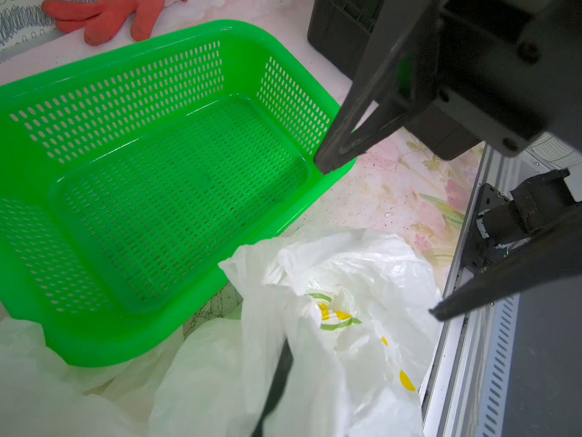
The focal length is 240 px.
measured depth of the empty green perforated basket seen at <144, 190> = 326 mm.
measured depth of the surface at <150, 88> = 317 mm.
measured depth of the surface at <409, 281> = 168 mm.
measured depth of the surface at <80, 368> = 187 mm.
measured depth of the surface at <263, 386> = 96 mm.
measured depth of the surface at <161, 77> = 319 mm.
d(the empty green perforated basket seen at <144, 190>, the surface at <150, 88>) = 123 mm.
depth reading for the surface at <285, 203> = 370 mm.
